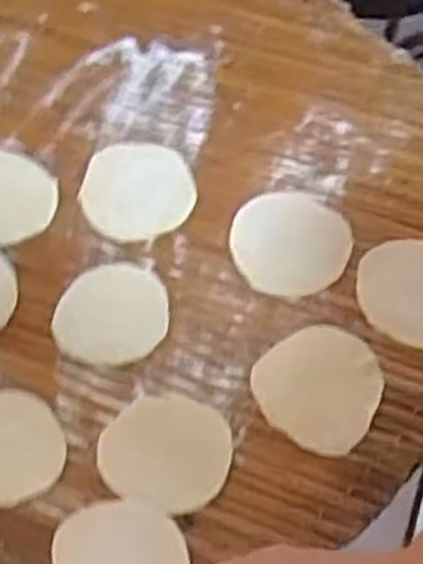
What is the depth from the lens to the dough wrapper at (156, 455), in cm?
49.5
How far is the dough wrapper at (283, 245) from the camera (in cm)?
54.8
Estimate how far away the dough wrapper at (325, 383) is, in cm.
50.8
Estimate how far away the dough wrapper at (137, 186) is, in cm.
57.3
